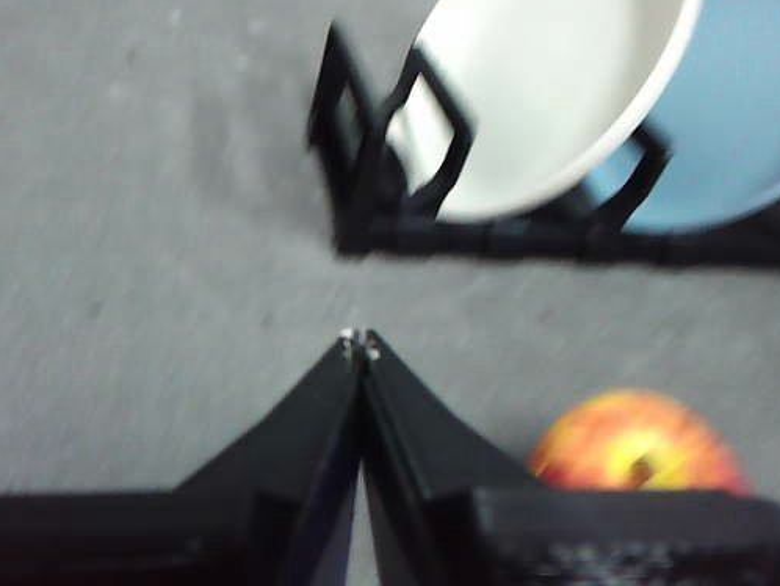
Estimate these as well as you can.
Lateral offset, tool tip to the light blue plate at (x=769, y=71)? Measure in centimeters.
Something like 23.7 cm to the right.
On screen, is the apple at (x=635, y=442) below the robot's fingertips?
Yes.
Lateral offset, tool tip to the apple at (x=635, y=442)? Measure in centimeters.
Something like 9.0 cm to the right.
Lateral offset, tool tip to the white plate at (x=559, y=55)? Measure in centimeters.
Something like 11.4 cm to the right.
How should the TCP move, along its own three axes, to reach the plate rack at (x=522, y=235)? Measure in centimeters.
You'd move 9.1 cm to the right, 8.0 cm down and 25.2 cm forward.
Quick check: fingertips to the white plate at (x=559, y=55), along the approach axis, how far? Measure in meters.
Around 0.296 m to go.
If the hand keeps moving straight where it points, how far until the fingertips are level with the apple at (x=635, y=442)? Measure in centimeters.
Roughly 7.8 cm ahead of the tips.
